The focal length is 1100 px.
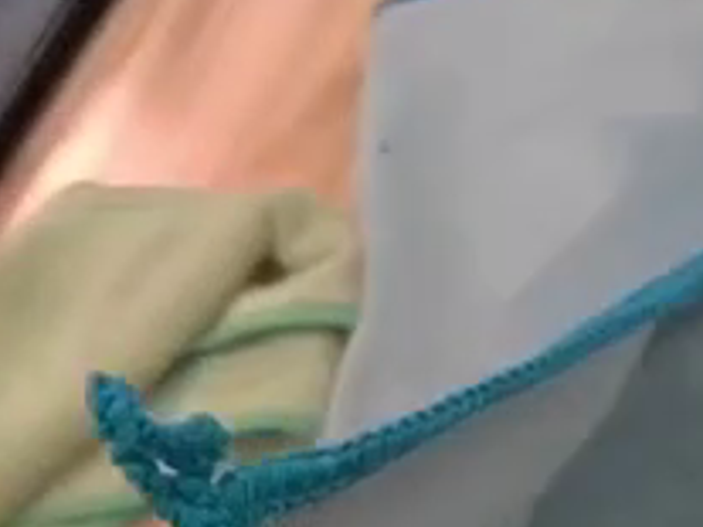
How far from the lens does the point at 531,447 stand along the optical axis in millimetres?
278

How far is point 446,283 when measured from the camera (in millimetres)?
341

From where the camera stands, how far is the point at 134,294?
14.54 inches

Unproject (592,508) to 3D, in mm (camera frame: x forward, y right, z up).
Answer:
(267, 54, -57)

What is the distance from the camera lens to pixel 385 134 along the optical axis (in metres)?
0.408

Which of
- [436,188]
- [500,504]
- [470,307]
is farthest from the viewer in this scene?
[436,188]

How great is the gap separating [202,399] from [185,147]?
17.1cm

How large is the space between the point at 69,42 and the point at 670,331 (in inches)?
16.40

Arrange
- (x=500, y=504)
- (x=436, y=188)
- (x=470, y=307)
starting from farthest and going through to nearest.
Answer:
1. (x=436, y=188)
2. (x=470, y=307)
3. (x=500, y=504)

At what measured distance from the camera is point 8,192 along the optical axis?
0.538 metres

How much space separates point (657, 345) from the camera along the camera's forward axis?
0.290m

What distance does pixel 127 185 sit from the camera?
0.435 metres

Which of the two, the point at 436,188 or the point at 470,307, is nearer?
the point at 470,307

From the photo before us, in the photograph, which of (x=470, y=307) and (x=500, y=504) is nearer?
(x=500, y=504)

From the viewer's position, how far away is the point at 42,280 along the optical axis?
396 millimetres

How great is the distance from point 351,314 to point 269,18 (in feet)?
0.745

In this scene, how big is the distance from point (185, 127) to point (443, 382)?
0.218 meters

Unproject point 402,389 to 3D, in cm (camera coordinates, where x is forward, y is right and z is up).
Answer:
(31.9, 1.3, -3.6)

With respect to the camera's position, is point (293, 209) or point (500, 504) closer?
point (500, 504)

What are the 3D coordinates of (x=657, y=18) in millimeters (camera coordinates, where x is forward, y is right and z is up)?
(378, 90, 73)

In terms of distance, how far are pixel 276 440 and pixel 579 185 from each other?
11.4 centimetres

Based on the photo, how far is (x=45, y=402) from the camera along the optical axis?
35.1 centimetres
